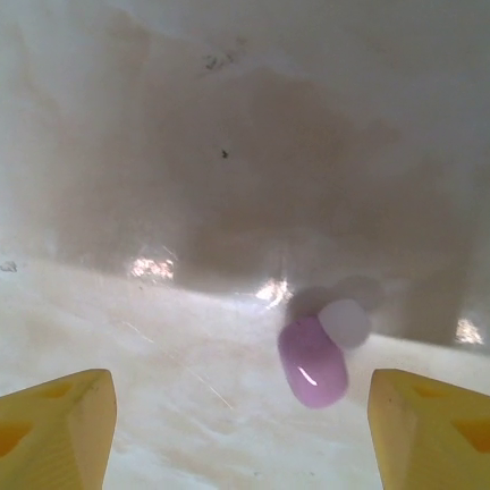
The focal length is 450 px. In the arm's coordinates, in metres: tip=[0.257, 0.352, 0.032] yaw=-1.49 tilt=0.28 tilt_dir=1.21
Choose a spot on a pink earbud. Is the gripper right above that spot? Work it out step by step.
Pink earbud: at (313, 360)
Spot straight below the gripper: (264, 332)
Gap right in the picture ≈ 0.014 m
Gap up in the picture ≈ -0.003 m
Picture right, in the arm's axes = (cos(yaw), sin(yaw)) = (cos(-1.49), sin(-1.49)) = (0.081, -0.997)
Picture up, in the arm's axes = (-sin(yaw), cos(yaw)) = (0.997, 0.081)
Move = gap right × picture right + gap up × picture up = 0.014 × (0.081, -0.997) + (-0.003) × (0.997, 0.081) = (-0.002, -0.014) m
Goal = tip + move = (0.257, 0.352) + (-0.002, -0.014) = (0.255, 0.338) m
Distance to move = √((-0.002)² + (-0.014)²) = 0.014 m
Lined up (within 0.02 m)? 0.014 < 0.02, so yes
